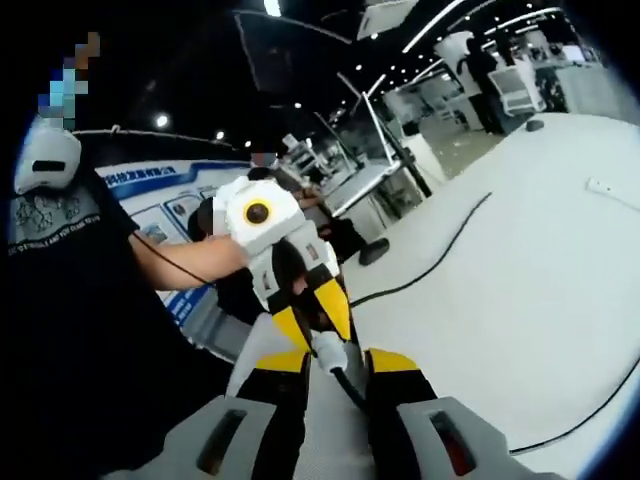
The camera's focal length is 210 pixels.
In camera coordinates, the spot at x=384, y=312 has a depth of 0.385 meters.
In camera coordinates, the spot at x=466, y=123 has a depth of 2.914 meters.
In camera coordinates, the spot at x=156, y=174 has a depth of 1.618 meters.
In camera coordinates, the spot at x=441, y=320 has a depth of 0.278 meters.
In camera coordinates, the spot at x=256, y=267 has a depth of 0.209 meters.
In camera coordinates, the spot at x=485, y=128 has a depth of 2.378 meters.
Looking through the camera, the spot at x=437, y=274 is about 0.359 meters away.
